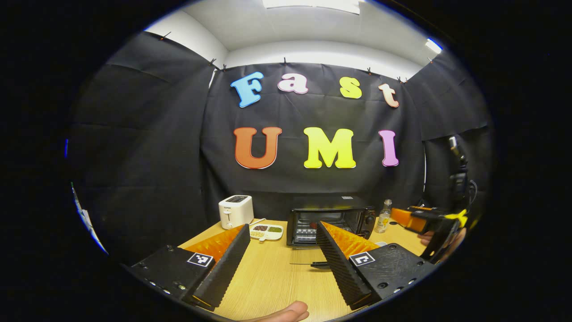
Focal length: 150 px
What's the depth of the spot at pixel (258, 88) in this frame?
~0.871 metres

hey which is further back, the spot at pixel (170, 120) or the spot at pixel (232, 140)
the spot at pixel (232, 140)

Please compute the straight-line distance between the spot at pixel (170, 120) and the spot at pixel (258, 88).
~0.637 metres

The spot at pixel (284, 144) from the spot at pixel (241, 175), distance?
~0.326 metres

What depth does the camera see the spot at pixel (284, 144) at?
~0.823 metres

Could you tell me how far apart the spot at pixel (320, 163) and the spot at pixel (232, 161) really are?
~0.519 metres

The spot at pixel (241, 175) — depth?
~0.814 metres

Guess how far the spot at pixel (320, 163) is from the lens.
~0.800 metres

